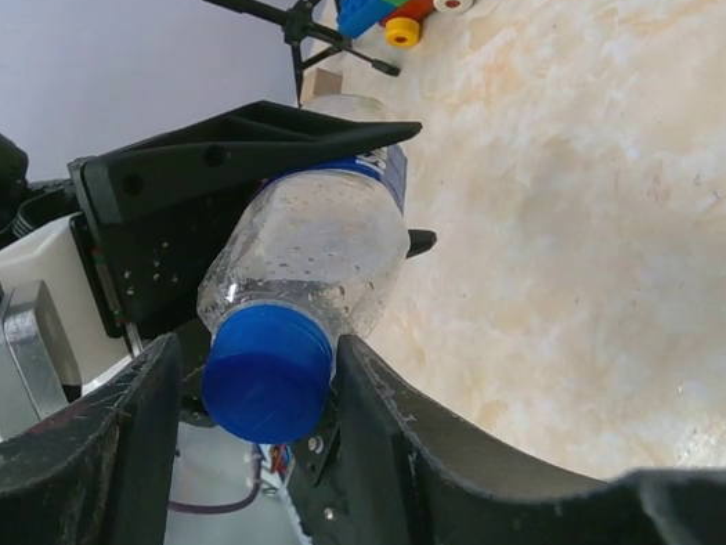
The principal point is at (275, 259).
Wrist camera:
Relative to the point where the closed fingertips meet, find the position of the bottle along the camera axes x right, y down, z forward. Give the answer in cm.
(1.1, -1.6, 1.6)
